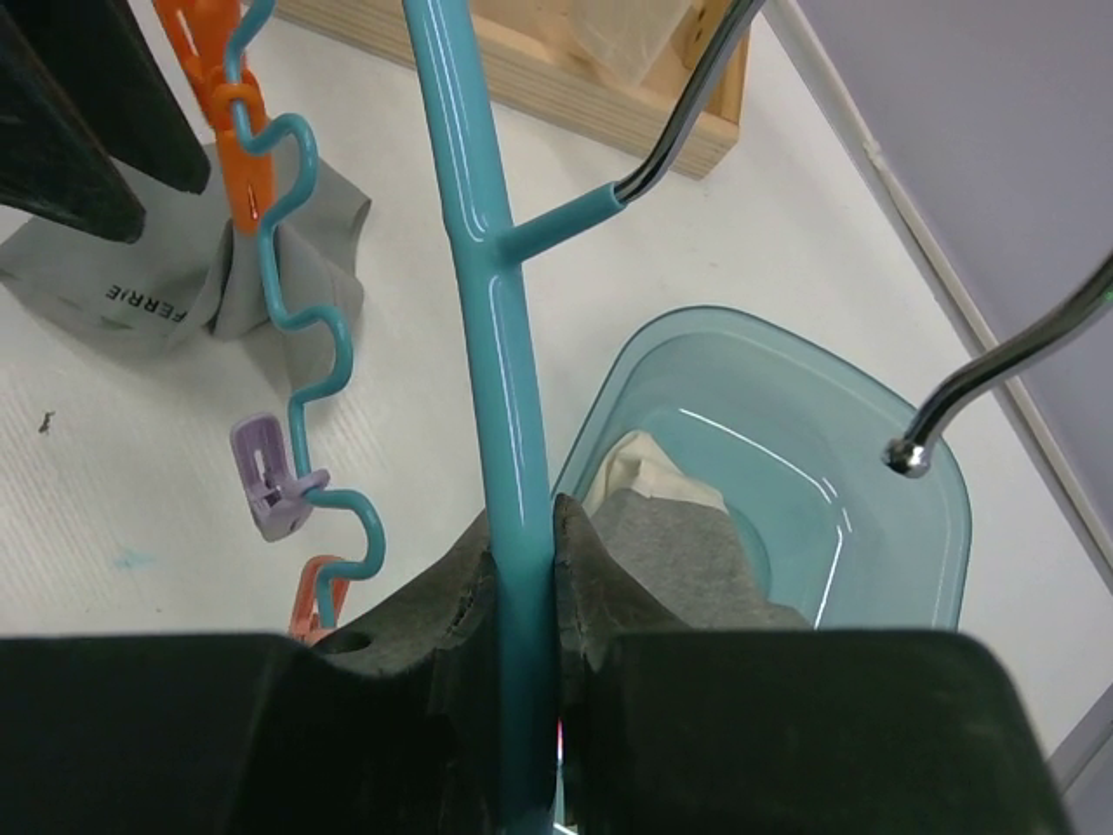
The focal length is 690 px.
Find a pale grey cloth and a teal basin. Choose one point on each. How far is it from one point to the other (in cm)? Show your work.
Pale grey cloth: at (148, 291), depth ≈ 38.5 cm
Teal basin: at (759, 413), depth ≈ 46.2 cm
Difference in the image plane ≈ 37.3 cm
Depth difference = 46.2 − 38.5 = 7.7 cm
Straight-line distance = √(difference in the image plane² + depth difference²) = √(37.3² + 7.7²) = 38.1 cm
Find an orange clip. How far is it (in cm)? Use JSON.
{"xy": [202, 44], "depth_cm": 20.3}
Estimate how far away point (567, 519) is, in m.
0.125
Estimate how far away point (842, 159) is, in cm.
59.9
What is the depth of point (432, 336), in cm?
43.7
